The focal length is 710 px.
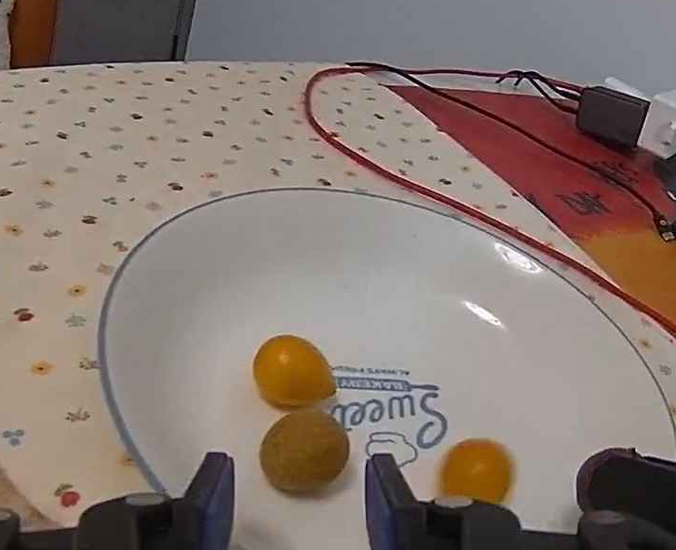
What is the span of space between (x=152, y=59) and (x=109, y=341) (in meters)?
1.893

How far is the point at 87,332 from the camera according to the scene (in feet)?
0.832

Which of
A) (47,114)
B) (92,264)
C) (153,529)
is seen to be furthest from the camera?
(47,114)

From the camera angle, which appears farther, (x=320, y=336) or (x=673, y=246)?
(x=673, y=246)

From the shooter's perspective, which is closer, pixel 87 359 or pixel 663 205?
pixel 87 359

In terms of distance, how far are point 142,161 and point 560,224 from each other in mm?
265

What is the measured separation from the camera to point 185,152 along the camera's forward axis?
38.7 centimetres

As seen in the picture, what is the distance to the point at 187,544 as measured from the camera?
0.328 feet

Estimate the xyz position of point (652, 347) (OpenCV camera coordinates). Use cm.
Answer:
(16.7, 3.7, 34.5)

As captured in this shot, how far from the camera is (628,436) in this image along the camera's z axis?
24.3cm

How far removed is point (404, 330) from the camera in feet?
0.962

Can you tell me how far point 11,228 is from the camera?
28.8cm

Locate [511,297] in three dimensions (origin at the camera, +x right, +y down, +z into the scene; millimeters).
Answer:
(76, 10, 302)

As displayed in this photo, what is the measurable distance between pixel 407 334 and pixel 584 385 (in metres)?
0.077

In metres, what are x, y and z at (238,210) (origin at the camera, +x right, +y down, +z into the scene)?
(-0.040, -0.026, 0.280)

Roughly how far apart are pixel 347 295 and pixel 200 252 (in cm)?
6.7

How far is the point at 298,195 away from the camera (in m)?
0.298

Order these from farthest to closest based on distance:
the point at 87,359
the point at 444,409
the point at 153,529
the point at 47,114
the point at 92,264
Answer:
the point at 47,114 → the point at 92,264 → the point at 444,409 → the point at 87,359 → the point at 153,529

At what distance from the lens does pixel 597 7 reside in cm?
91.0

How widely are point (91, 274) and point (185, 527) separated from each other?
19.8 centimetres

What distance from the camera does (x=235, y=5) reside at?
1.689 metres

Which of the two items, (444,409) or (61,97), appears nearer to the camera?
(444,409)

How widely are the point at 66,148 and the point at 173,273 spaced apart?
0.161m
